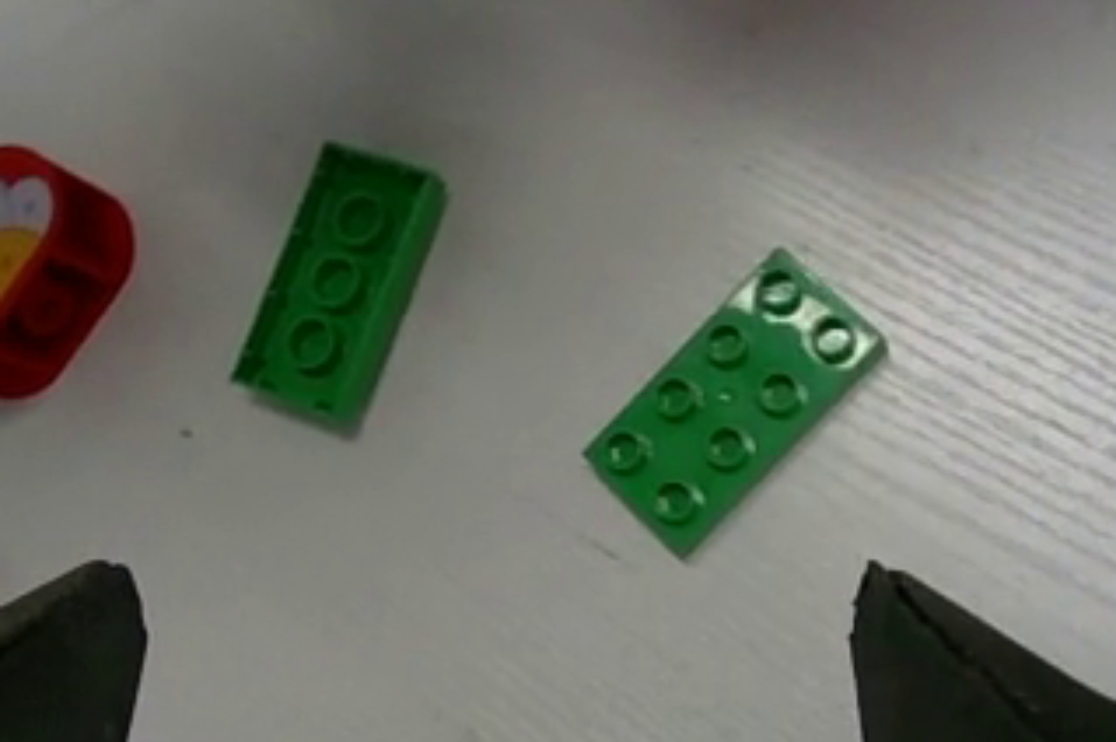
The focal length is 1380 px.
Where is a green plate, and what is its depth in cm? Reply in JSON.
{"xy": [729, 404], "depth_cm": 29.8}
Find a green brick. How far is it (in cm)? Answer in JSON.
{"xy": [337, 281], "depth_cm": 33.4}
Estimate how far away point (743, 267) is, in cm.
31.0
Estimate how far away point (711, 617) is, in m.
0.30
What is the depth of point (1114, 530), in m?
0.28
